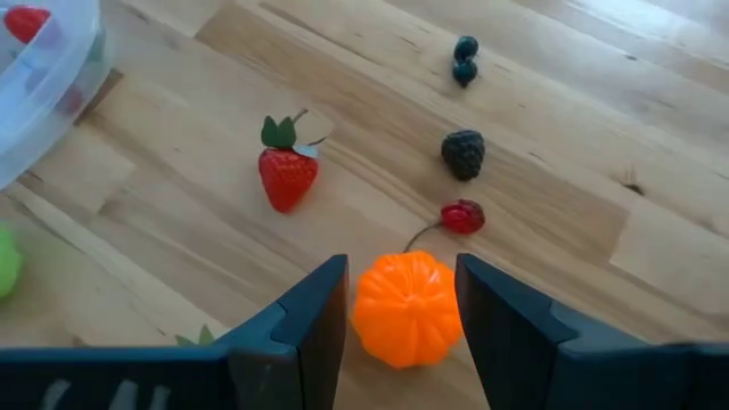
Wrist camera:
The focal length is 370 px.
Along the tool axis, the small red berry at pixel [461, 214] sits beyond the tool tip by 8 centimeters.
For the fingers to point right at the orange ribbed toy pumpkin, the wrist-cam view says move down.
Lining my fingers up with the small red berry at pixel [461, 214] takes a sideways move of 4 centimeters right.
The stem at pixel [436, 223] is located 10 centimeters from the end effector's fingertips.
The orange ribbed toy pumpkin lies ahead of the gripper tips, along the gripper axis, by 3 centimeters.
